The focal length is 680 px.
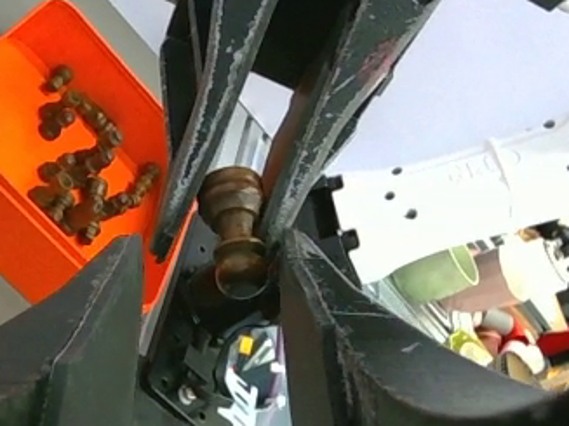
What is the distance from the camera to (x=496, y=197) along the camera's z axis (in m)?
0.453

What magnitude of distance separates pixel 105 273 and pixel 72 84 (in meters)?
0.454

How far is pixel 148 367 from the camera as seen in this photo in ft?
1.545

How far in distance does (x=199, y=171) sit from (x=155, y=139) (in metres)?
0.418

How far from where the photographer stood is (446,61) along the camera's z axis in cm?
74.9

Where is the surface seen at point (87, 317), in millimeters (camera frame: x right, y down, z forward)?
(-28, 15, 95)

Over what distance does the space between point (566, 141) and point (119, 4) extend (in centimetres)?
47.5

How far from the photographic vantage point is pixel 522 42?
28.68 inches

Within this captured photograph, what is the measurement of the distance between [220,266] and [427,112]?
2.235ft

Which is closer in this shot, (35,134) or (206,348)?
(35,134)

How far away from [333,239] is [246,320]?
106 mm

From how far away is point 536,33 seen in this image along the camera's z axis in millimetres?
722

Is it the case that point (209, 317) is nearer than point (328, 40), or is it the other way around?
point (328, 40)

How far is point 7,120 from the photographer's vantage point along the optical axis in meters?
0.460

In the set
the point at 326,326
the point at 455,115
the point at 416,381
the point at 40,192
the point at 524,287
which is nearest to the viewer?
the point at 416,381

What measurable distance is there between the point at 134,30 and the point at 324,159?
1.910ft

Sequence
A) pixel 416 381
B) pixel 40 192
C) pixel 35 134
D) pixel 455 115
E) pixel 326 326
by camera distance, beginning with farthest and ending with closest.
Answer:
pixel 455 115, pixel 35 134, pixel 40 192, pixel 326 326, pixel 416 381

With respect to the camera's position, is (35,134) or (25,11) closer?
(35,134)

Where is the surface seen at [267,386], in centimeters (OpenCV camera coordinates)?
(-1.6, 14.7, 59.0)

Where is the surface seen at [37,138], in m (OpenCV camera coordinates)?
(-0.181, -0.055, 0.480)

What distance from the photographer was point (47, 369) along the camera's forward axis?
0.075 meters

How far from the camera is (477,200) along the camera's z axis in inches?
17.89

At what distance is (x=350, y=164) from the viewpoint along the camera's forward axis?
83.8 cm
